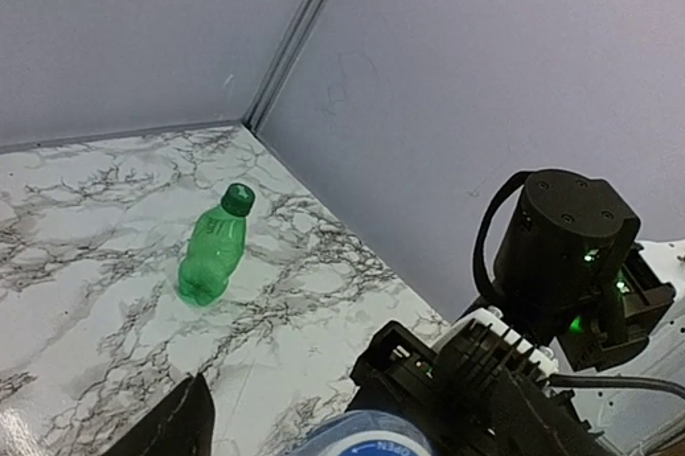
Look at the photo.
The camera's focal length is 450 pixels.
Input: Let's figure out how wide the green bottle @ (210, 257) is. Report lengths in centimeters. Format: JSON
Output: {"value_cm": 5.8}
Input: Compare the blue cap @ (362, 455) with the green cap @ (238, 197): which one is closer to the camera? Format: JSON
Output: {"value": "blue cap"}
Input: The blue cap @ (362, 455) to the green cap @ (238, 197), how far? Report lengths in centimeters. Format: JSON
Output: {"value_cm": 33.7}
